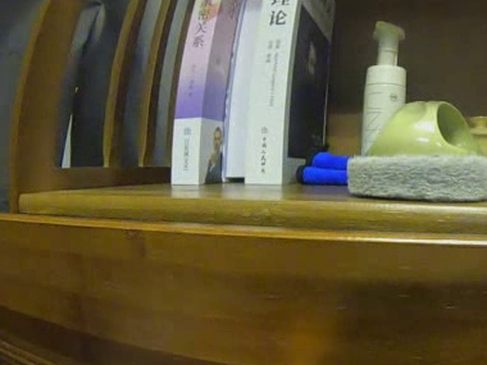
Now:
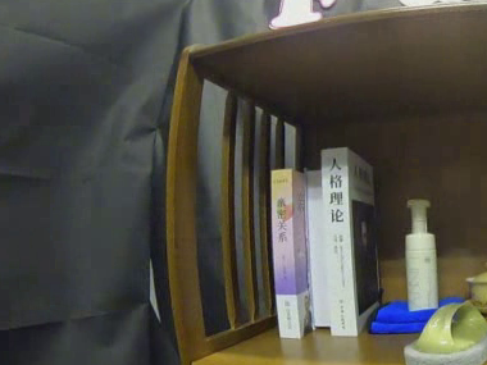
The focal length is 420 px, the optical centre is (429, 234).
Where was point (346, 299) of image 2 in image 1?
[272, 128]
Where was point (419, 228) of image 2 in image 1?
[387, 60]
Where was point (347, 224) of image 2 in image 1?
[290, 33]
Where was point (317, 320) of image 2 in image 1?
[228, 166]
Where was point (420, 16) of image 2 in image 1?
out of view
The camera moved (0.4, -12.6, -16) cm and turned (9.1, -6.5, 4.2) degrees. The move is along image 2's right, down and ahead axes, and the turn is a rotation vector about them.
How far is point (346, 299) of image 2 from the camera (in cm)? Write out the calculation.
Same point in image 1: (272, 128)
Lens distortion: too large to triangulate
Estimated depth ~ 50.6 cm
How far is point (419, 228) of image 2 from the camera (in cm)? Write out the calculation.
Same point in image 1: (387, 60)
Lens distortion: too large to triangulate
Estimated depth ~ 59.4 cm
